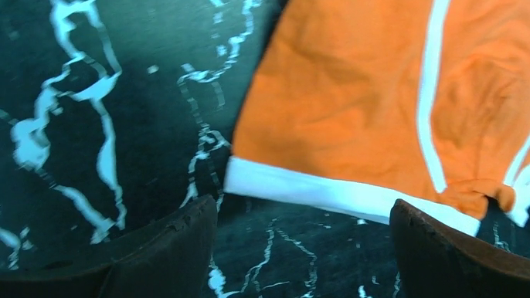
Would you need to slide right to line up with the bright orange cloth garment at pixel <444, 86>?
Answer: yes
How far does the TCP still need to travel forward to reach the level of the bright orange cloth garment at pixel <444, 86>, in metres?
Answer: ~0.090 metres
